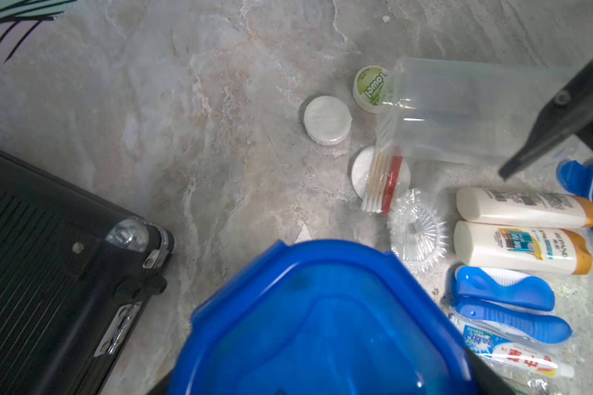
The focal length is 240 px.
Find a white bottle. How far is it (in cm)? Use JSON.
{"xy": [486, 206], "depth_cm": 22.1}
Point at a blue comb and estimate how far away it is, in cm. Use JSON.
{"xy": [510, 287], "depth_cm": 23.2}
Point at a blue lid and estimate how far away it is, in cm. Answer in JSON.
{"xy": [363, 358], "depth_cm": 6.5}
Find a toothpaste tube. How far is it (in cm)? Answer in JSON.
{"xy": [488, 345], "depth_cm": 21.9}
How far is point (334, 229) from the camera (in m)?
0.227
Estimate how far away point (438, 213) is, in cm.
24.1
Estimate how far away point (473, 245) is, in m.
0.218
